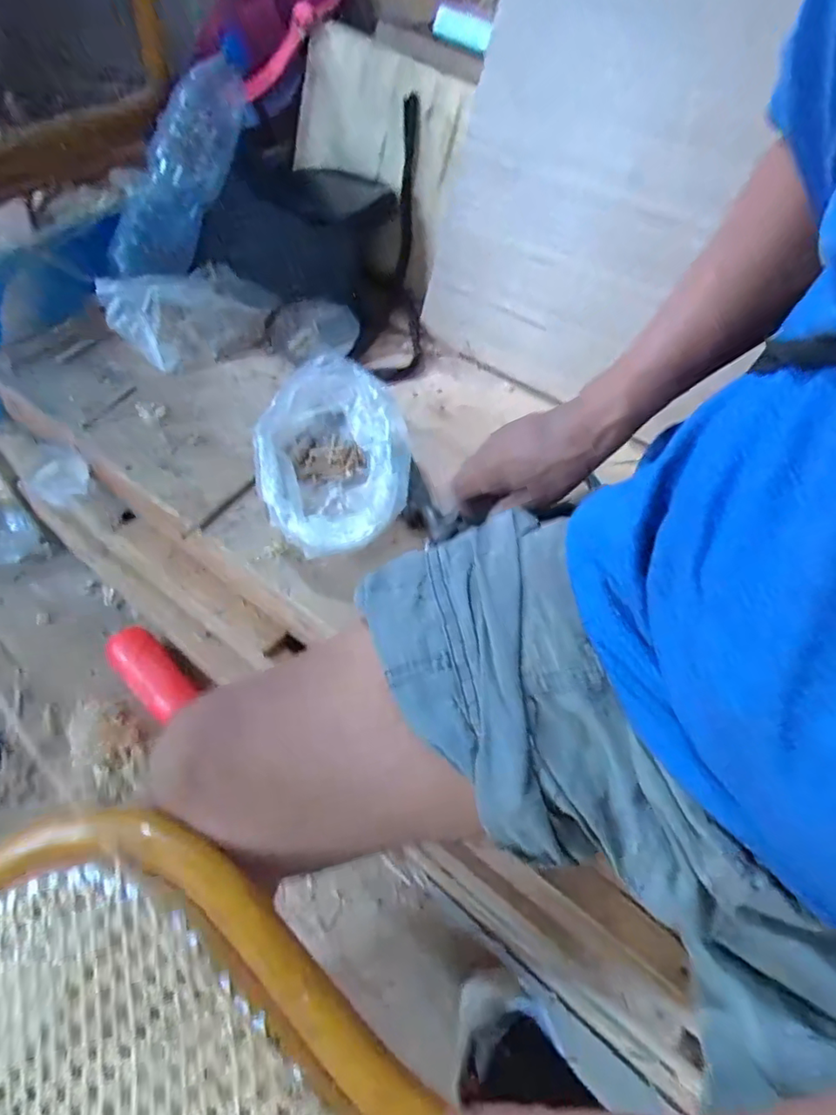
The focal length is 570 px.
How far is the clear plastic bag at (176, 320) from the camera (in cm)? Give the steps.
Opposite edges: (106, 322), (279, 302)
Physical size: about 18.6 cm
Size in pixels = sqrt((279 - 106)^2 + (322 - 302)^2) = 174 px
Depth = focal length * physical size / size in pixels = 570 * 18.6 / 174 = 60.9 cm
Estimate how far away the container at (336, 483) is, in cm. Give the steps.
Opposite edges: (332, 354), (332, 555)
Physical size: about 17.5 cm
Size in pixels = 555 - 354 = 201 px
Depth = focal length * physical size / size in pixels = 570 * 17.5 / 201 = 49.6 cm
